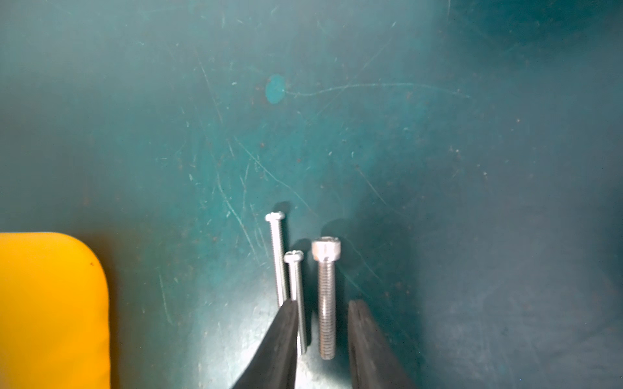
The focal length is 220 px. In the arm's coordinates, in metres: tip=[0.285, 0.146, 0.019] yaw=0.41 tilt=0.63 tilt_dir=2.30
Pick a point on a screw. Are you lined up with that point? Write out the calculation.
Screw: at (325, 246)
Where the gripper would land if lowered vertically: (315, 314)
Gap right in the image ≈ 0.006 m
Gap up in the image ≈ 0.028 m
Image right, in the arm's axes = (cos(yaw), sin(yaw)) = (cos(0.41), sin(0.41)) = (0.917, 0.399)
Image up, in the arm's axes = (-sin(yaw), cos(yaw)) = (-0.399, 0.917)
Move = gap right × image right + gap up × image up = 0.006 × (0.917, 0.399) + 0.028 × (-0.399, 0.917) = (-0.006, 0.028) m
New position = tip + move = (0.285, 0.146) + (-0.006, 0.028) = (0.279, 0.174) m
Length of the move = √((-0.006)² + 0.028²) = 0.029 m
Lined up (within 0.02 m)? 0.029 ≥ 0.02, so no
